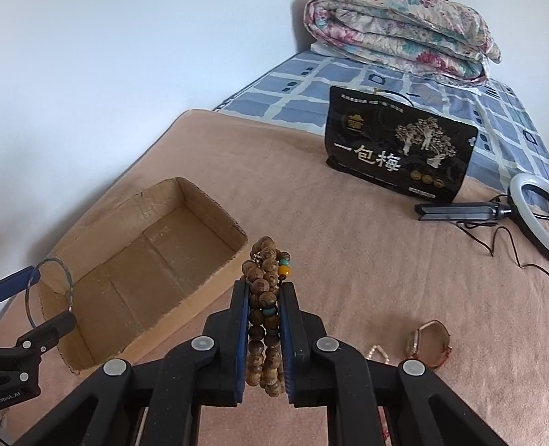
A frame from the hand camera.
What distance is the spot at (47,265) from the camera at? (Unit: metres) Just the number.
0.289
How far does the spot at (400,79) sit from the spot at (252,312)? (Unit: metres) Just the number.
0.995
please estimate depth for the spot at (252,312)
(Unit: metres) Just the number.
0.113
